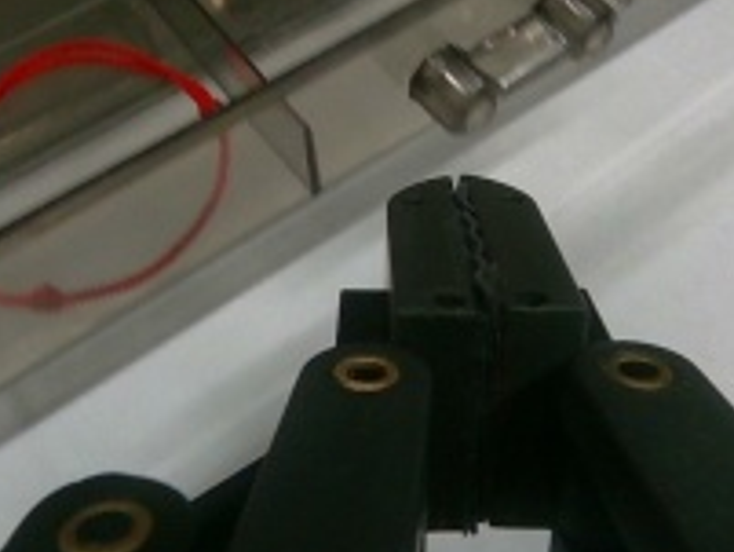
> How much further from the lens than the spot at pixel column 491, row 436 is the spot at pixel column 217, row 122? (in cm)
That's about 2.3cm.
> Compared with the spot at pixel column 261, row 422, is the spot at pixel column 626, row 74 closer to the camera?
no
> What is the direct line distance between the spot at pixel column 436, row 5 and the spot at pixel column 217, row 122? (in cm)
Around 3.6cm.
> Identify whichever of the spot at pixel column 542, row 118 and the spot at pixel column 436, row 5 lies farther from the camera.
The farther one is the spot at pixel column 542, row 118.
